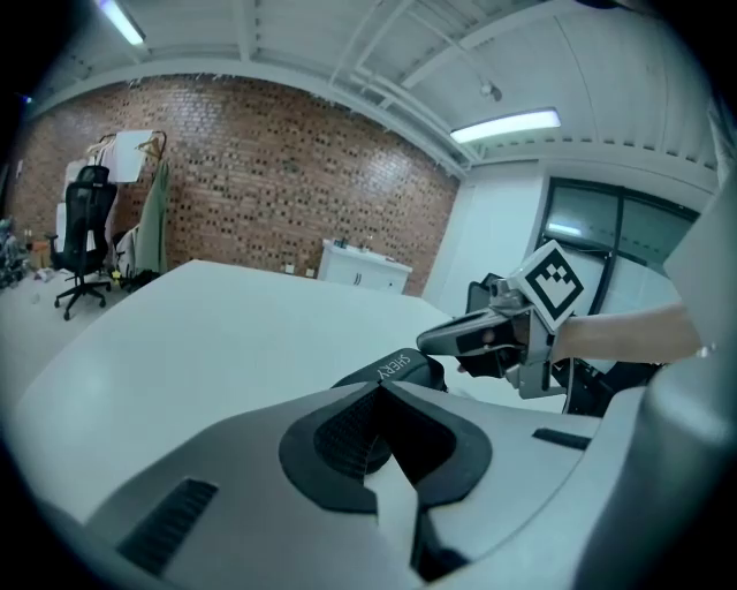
Checking: how far is the surface at <358, 216> from my camera right now? Use a full sentence.
=> Looking through the camera, the surface at <358, 216> is about 2.0 m away.
How much distance separates the camera from the surface at <251, 206>? Use a full sentence.
=> In camera coordinates, the surface at <251, 206> has a depth of 1.5 m.
Which is the more faraway one, the surface at <268, 355> or the surface at <217, 295>? Use a full sentence.
=> Comparing the surface at <217, 295> and the surface at <268, 355>, the more distant object is the surface at <217, 295>.
